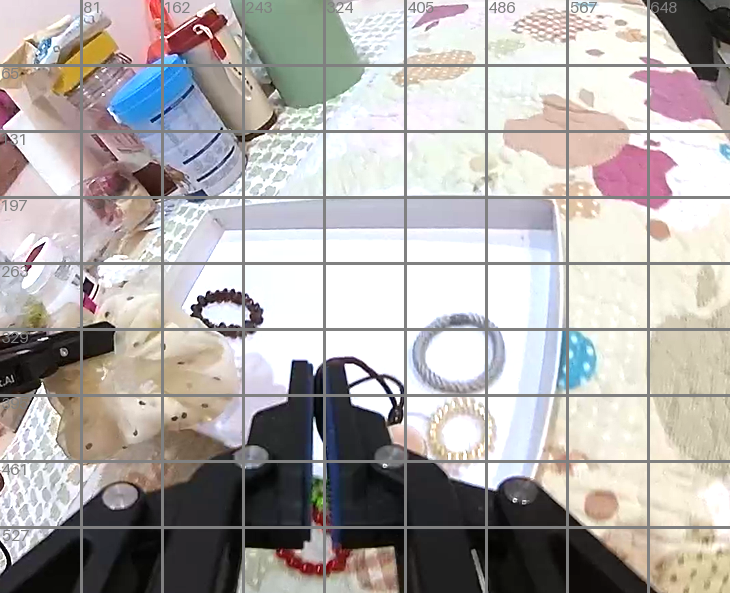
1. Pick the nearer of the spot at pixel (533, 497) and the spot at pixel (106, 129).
spot at pixel (533, 497)
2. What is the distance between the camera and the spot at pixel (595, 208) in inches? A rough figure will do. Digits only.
12
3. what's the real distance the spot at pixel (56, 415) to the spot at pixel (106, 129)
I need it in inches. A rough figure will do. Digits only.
15
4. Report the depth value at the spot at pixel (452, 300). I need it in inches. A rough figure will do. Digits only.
12
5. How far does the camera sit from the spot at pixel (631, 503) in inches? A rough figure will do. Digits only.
7
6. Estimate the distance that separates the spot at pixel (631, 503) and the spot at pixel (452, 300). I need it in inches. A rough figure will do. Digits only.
7
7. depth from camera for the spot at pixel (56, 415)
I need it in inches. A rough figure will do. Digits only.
14
